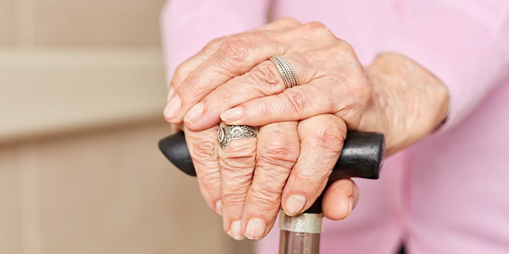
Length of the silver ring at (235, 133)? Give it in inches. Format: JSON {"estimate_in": 0.8}
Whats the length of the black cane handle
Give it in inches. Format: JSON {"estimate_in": 4.4}
